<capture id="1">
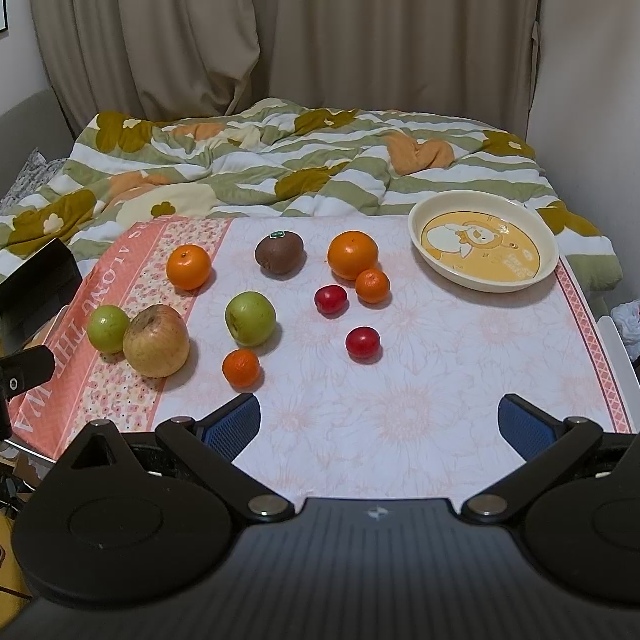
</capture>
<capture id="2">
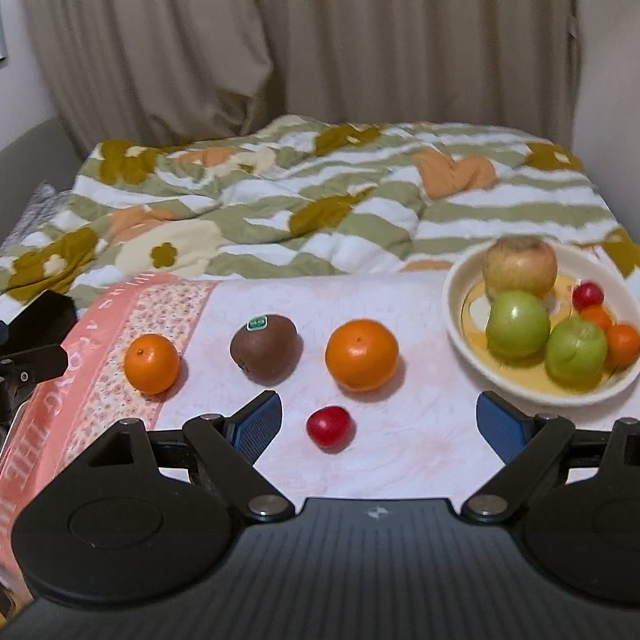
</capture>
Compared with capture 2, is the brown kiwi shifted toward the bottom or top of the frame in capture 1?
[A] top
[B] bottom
A
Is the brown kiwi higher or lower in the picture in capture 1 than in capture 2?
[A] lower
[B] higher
B
